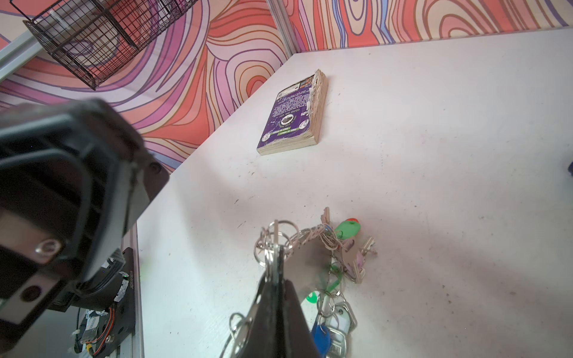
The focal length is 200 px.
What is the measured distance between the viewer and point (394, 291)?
19.4 centimetres

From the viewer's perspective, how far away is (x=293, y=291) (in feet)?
0.276

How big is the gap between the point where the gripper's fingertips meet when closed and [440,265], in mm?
186

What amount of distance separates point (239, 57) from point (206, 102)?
173 millimetres

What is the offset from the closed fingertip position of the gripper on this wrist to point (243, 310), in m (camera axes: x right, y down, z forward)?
(-0.039, 0.108, 0.163)

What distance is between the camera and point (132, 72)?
528 millimetres

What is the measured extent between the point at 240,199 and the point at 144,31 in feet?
1.523

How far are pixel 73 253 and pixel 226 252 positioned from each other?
26.2cm

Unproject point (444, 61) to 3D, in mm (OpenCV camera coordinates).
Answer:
(290, -186, 342)

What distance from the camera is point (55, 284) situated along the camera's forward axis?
0.309ft

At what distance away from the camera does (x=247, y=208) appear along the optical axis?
0.362 meters

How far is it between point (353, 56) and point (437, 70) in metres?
0.217

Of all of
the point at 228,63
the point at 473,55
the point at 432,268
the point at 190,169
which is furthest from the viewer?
the point at 228,63

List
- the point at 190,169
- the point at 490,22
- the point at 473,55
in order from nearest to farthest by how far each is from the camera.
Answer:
1. the point at 473,55
2. the point at 490,22
3. the point at 190,169

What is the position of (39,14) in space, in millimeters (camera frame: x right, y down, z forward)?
(-475, -311, 404)

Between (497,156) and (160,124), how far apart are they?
0.712m

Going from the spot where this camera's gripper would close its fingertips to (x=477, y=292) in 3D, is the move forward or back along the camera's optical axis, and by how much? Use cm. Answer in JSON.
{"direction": "forward", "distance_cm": 7.4}

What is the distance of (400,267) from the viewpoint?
20.3 cm

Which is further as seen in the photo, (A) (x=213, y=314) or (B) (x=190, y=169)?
(B) (x=190, y=169)

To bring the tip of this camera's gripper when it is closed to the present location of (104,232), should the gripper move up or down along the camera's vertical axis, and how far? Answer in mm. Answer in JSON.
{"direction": "up", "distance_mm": 32}

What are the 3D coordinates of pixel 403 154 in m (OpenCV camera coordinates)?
(0.176, -0.030, 0.275)

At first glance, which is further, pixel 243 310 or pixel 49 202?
pixel 243 310

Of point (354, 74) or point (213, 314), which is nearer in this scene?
point (213, 314)

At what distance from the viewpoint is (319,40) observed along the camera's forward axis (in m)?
0.631

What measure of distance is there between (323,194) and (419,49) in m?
0.349

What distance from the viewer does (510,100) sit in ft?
0.819

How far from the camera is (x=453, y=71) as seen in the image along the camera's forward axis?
0.321 metres
